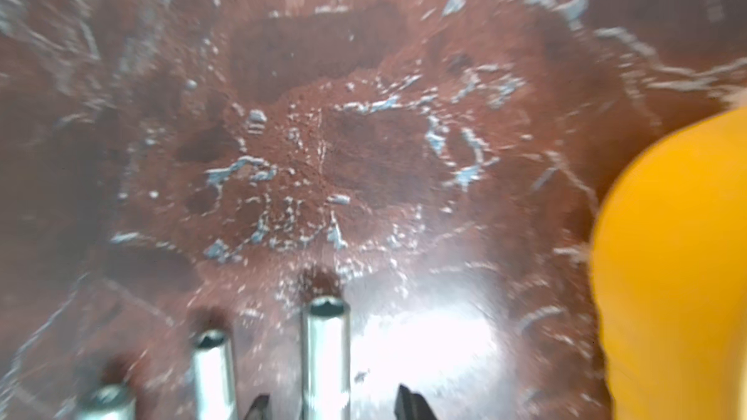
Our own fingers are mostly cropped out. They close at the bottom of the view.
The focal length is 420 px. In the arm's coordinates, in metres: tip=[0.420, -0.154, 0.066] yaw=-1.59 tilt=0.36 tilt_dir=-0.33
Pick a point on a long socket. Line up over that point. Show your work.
Long socket: pixel (326, 379)
Where the gripper would land: (326, 342)
Gap right in the picture ≈ 0.000 m
Gap up in the picture ≈ -0.012 m
Picture right, in the arm's axes = (cos(yaw), sin(yaw)) = (cos(-1.59), sin(-1.59)) = (-0.019, -1.000)
Picture up, in the arm's axes = (-sin(yaw), cos(yaw)) = (1.000, -0.019)
Move = gap right × picture right + gap up × picture up = 0.000 × (-0.019, -1.000) + (-0.012) × (1.000, -0.019) = (-0.012, 0.000) m
Target = tip + move = (0.420, -0.154) + (-0.012, 0.000) = (0.408, -0.154) m
Distance to move = √((-0.012)² + 0.000²) = 0.012 m
Lined up to begin with (within 0.02 m)? 0.012 < 0.02, so yes
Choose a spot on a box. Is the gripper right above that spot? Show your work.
Box: pixel (713, 286)
Where the gripper would land: (326, 342)
Gap right in the picture ≈ 0.077 m
Gap up in the picture ≈ 0.028 m
Picture right, in the arm's axes = (cos(yaw), sin(yaw)) = (cos(-1.59), sin(-1.59)) = (-0.019, -1.000)
Picture up, in the arm's axes = (-sin(yaw), cos(yaw)) = (1.000, -0.019)
Move = gap right × picture right + gap up × picture up = 0.077 × (-0.019, -1.000) + 0.028 × (1.000, -0.019) = (0.027, -0.078) m
Target = tip + move = (0.420, -0.154) + (0.027, -0.078) = (0.447, -0.232) m
Distance to move = √(0.027² + (-0.078)²) = 0.083 m
Lined up (within 0.02 m)? 0.083 ≥ 0.02, so no
